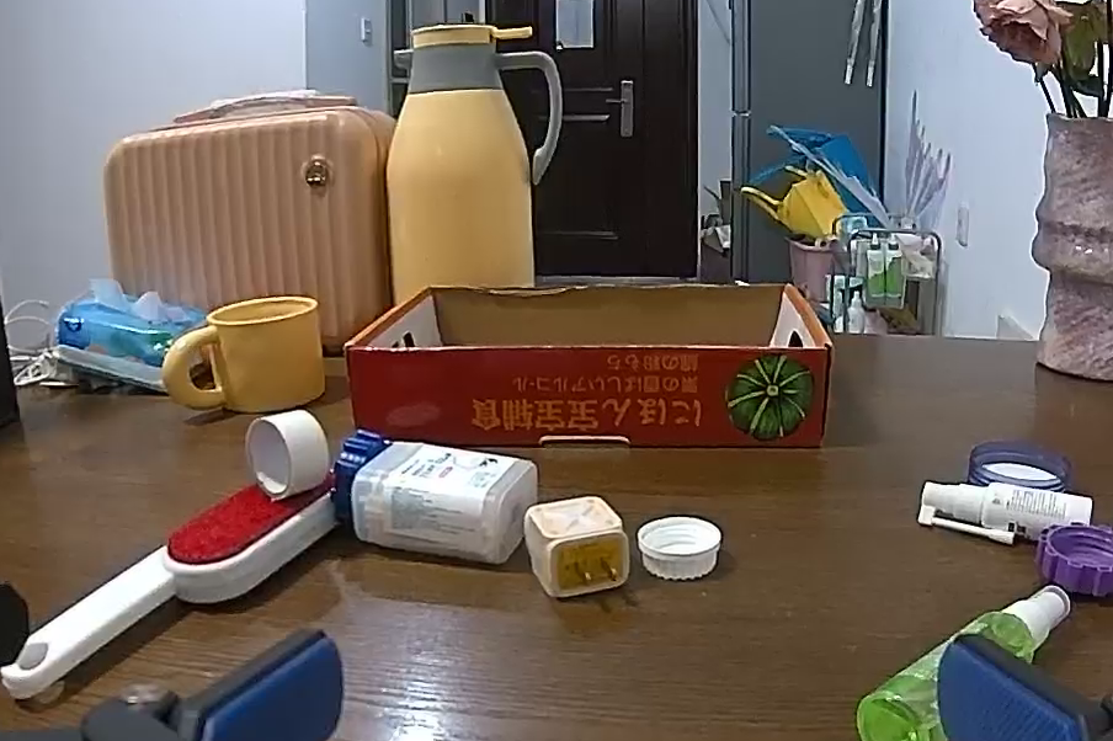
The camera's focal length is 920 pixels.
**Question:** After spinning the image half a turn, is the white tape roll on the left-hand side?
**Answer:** No

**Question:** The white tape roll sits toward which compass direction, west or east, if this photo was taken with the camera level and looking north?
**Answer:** West

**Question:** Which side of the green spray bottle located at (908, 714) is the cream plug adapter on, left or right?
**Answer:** Left

